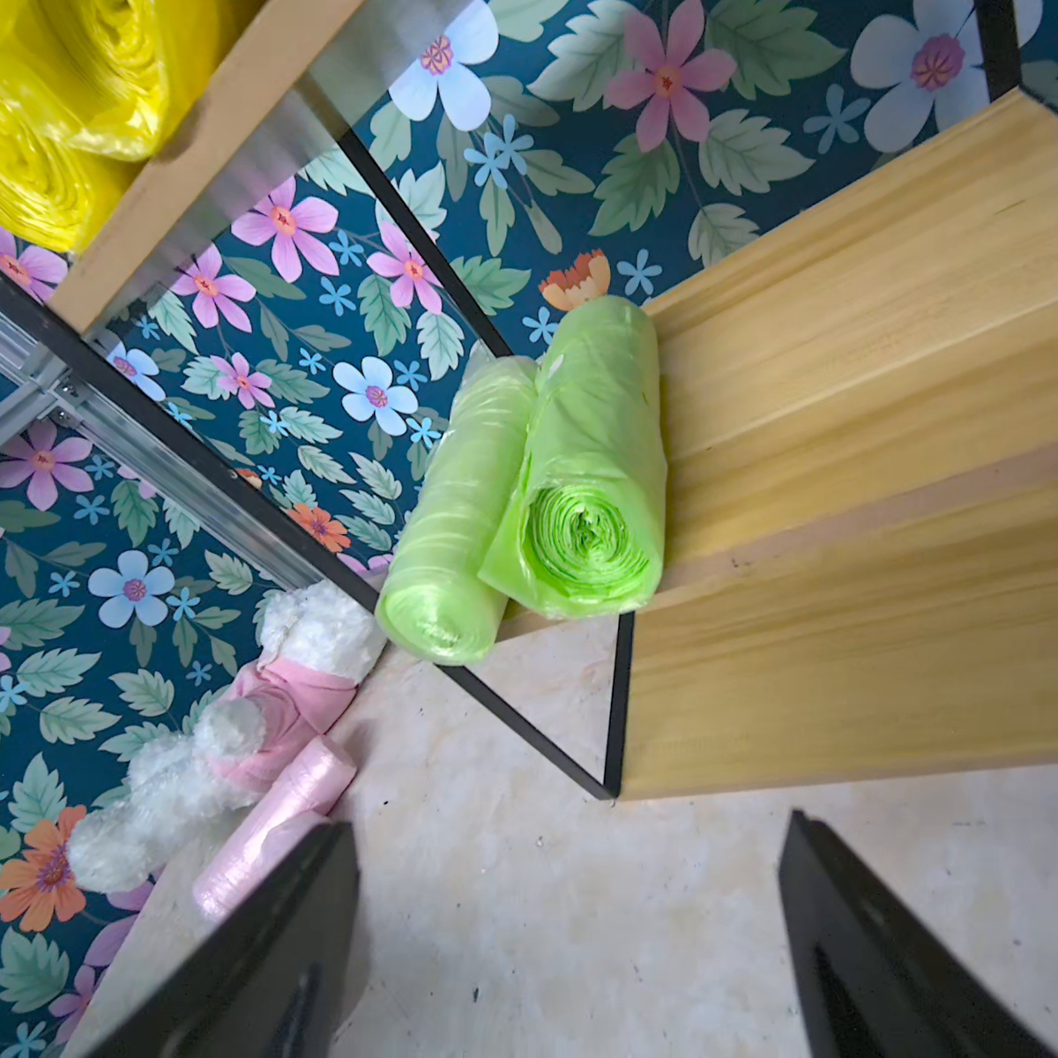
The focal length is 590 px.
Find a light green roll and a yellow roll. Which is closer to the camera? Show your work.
Light green roll: pixel (573, 560), depth ~ 20.6 cm
Yellow roll: pixel (44, 189), depth ~ 15.2 cm
Depths: 15.2 < 20.6
Closer to the camera: yellow roll
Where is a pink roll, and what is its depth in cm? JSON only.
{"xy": [315, 780], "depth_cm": 49.6}
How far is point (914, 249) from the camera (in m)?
0.232
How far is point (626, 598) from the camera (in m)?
0.204
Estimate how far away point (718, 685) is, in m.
0.357
